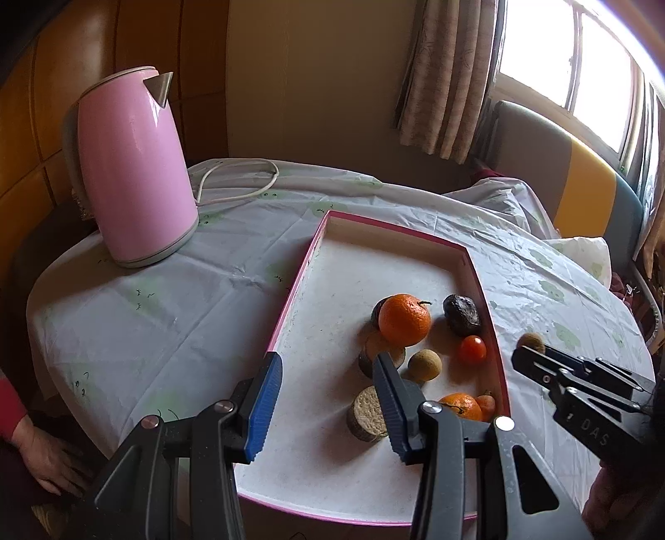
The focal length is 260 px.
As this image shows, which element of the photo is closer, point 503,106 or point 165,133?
point 165,133

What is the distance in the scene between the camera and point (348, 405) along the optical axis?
0.171 meters

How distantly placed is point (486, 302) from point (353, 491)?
0.209 metres

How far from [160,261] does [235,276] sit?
11.4cm

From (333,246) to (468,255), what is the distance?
0.167m

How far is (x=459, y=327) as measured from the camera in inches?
8.22

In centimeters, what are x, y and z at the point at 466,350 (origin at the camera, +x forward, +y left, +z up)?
(19.3, -12.1, -5.2)

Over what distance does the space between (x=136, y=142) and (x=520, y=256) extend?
0.565 metres

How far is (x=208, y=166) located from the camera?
47.3 centimetres

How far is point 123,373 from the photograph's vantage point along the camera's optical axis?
163mm

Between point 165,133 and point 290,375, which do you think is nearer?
point 290,375

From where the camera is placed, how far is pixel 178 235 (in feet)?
0.887

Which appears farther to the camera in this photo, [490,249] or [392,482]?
[490,249]

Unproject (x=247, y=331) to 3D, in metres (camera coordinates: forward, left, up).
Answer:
(0.210, 0.068, -0.036)

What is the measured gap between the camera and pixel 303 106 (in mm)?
1097

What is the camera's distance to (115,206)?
0.197 m

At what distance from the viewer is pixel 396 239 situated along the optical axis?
301mm

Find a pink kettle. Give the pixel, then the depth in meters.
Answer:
(131, 166), 0.184 meters

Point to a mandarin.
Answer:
[404, 320]
